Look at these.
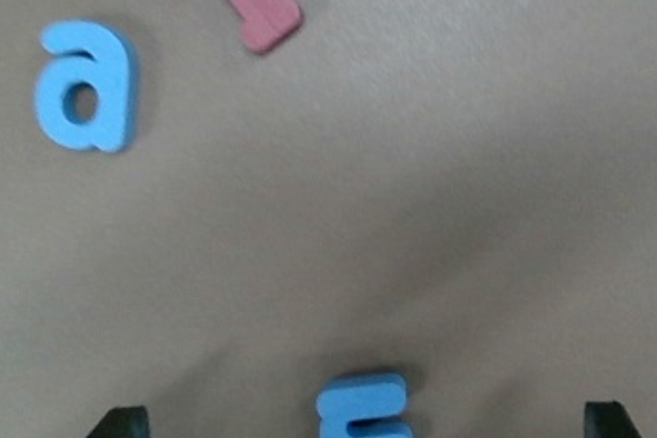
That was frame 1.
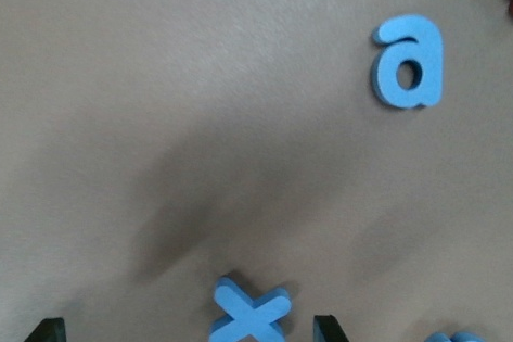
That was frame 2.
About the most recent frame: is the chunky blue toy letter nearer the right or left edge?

Right

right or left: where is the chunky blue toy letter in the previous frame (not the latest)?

Left

